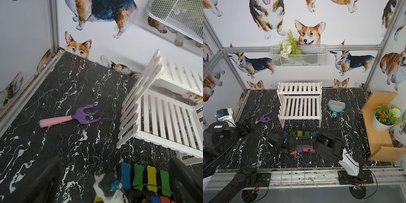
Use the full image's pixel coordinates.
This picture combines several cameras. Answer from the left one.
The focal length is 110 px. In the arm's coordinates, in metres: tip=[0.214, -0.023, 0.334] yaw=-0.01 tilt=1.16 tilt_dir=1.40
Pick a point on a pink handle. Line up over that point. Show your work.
Pink handle: pixel (57, 120)
Where the gripper would land: (77, 185)
Offset right in the image ≈ -0.105 m
Offset up in the image ≈ 0.173 m
Image right, in the arm's axes = (cos(yaw), sin(yaw)) = (cos(-0.01), sin(-0.01)) = (1.000, -0.010)
Image up, in the arm's axes = (-sin(yaw), cos(yaw)) = (0.010, 1.000)
Move = offset right · image right + offset up · image up = -0.105 · (1.000, -0.010) + 0.173 · (0.010, 1.000) = (-0.103, 0.174) m
Target = tip + move = (0.214, -0.023) + (-0.103, 0.174) = (0.111, 0.151) m
Length of the move = √((-0.103)² + 0.174²) = 0.202 m
Already lined up (within 0.02 m)? 0.202 ≥ 0.02, so no
